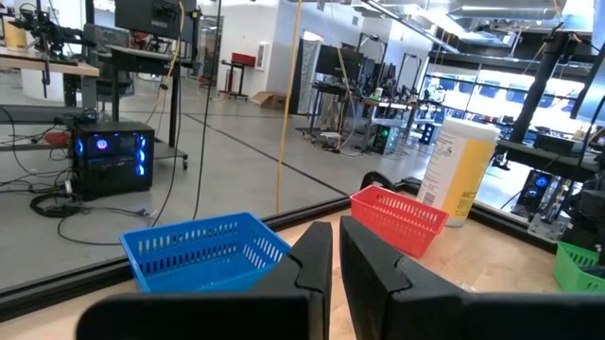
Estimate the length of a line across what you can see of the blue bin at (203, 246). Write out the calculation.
Actual span ≈ 15.5 cm
Edge pixels: (132, 269), (287, 243)
Span in the image = √((287 - 132)² + (269 - 243)²) = 157 px
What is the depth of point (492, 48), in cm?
446.6
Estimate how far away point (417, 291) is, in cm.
5.8
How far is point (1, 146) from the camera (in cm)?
229.0
